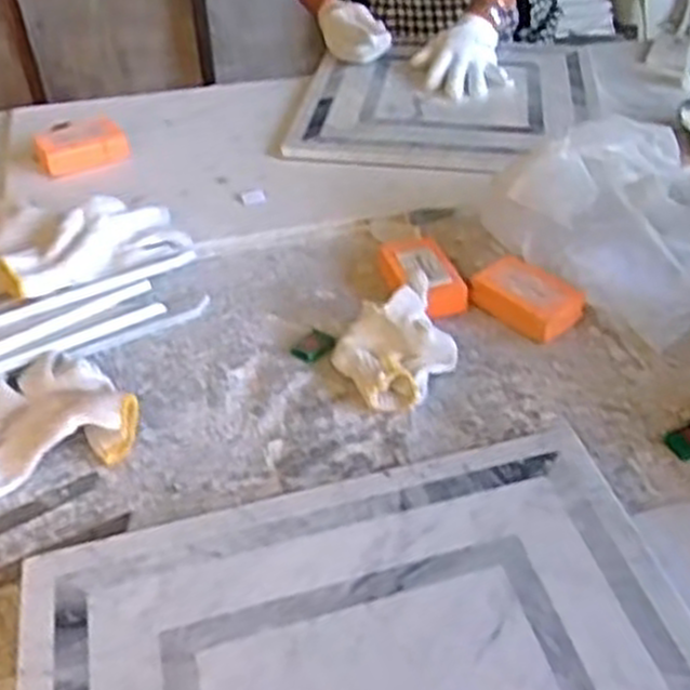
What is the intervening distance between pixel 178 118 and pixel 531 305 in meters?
0.55

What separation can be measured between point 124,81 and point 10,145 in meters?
1.01

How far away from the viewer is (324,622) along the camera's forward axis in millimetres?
555

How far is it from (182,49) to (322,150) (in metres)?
1.15

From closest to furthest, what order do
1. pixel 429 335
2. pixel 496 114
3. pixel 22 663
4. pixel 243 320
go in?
pixel 22 663 < pixel 429 335 < pixel 243 320 < pixel 496 114

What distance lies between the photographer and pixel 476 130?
1050mm

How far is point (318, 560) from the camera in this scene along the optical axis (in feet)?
1.92

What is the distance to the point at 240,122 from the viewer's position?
42.31 inches

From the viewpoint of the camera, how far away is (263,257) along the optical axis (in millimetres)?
893

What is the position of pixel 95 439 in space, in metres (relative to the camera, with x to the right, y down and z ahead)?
(-0.187, 0.070, 0.681)

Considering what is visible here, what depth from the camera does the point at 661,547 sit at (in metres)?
0.57

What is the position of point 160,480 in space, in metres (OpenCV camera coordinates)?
(-0.137, 0.101, 0.676)

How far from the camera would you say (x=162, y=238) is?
875 mm

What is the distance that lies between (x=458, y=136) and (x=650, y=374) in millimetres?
435

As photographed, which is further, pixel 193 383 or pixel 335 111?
pixel 335 111

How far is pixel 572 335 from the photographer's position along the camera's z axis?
775mm

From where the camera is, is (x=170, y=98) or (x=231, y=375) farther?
(x=170, y=98)

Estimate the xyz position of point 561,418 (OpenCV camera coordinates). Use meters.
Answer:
(0.176, 0.059, 0.696)

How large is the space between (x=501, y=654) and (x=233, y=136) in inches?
28.33

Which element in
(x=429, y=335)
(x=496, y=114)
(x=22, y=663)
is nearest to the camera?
(x=22, y=663)

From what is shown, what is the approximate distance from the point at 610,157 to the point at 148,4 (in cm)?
144.6

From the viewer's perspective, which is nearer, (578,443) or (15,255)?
(578,443)

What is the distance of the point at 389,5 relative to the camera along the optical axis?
1.30 meters
